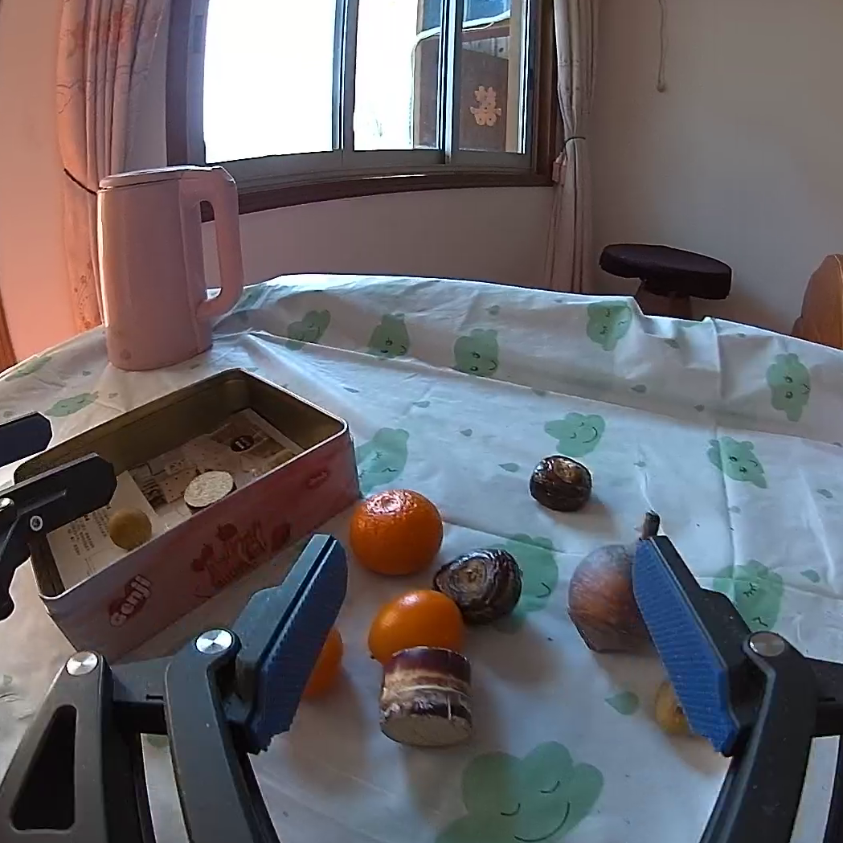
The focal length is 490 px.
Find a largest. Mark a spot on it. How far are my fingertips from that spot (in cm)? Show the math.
Where the fingertips would meet: at (491, 548), depth ≈ 12.9 cm
Largest: at (395, 532), depth ≈ 22.4 cm
Ahead = object depth − fingertip depth = 22.4 − 12.9 = 9.5 cm
Right of the fingertips ≈ -4.4 cm
Down from the fingertips ≈ 2.0 cm
Total distance = √(ahead² + right² + down²) = √(9.5² + (-4.4)² + 2.0²) = 10.7 cm
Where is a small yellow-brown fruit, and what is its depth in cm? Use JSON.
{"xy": [130, 528], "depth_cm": 21.9}
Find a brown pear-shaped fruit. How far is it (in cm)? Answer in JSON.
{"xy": [603, 607], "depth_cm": 18.4}
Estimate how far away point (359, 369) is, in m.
0.440
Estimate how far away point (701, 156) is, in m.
2.028
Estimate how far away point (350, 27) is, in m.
1.188
